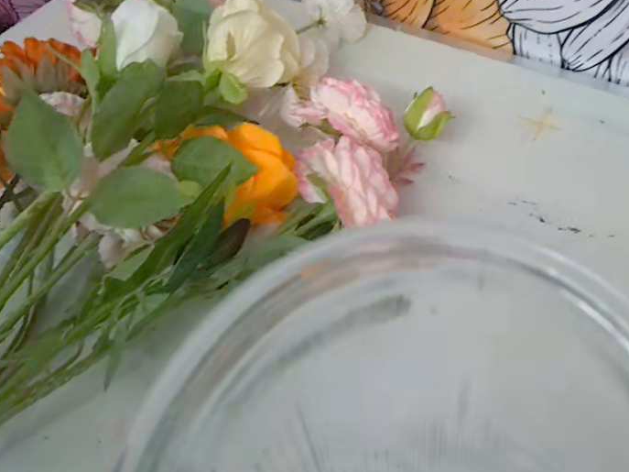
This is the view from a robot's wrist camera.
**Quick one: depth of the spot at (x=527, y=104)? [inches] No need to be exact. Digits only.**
17

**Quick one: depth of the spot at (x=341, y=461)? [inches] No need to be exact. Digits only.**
4

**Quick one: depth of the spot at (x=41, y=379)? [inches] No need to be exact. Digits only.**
15

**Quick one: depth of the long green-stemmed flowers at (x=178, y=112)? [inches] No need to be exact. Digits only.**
16

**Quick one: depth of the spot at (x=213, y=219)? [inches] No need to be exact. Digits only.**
14

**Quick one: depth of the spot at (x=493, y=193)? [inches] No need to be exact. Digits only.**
16

